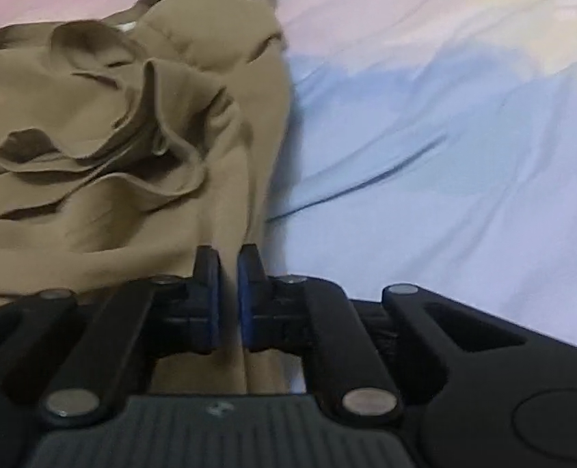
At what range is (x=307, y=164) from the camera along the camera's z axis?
9.27 inches

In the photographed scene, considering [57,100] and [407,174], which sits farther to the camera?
[57,100]

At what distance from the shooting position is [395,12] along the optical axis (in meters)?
0.297

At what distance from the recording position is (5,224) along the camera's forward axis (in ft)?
0.595

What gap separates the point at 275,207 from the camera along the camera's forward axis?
0.708 feet

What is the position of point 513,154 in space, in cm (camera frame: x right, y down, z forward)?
(10.2, -3.2, 21.1)

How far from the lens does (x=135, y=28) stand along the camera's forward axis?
270mm

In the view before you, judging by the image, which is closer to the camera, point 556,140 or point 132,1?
point 556,140

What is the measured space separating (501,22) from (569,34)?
4.4 centimetres

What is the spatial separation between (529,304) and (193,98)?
0.154 m

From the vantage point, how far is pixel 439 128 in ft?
0.755

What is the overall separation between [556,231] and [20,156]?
0.225 metres

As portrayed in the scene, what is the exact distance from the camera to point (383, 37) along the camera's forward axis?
0.284 meters

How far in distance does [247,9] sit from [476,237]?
0.631ft

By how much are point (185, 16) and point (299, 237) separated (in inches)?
6.18

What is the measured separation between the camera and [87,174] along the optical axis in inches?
7.70

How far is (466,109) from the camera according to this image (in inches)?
9.17

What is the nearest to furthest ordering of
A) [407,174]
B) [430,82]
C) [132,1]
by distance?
1. [407,174]
2. [430,82]
3. [132,1]

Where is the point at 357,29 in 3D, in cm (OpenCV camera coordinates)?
(4.5, -12.4, 29.4)

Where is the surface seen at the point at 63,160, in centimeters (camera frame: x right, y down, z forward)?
(-9.2, -2.9, 19.4)

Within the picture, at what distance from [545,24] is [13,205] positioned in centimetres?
30.0

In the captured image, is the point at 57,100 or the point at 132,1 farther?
the point at 132,1

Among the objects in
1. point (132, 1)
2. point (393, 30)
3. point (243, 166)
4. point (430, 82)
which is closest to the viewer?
point (243, 166)
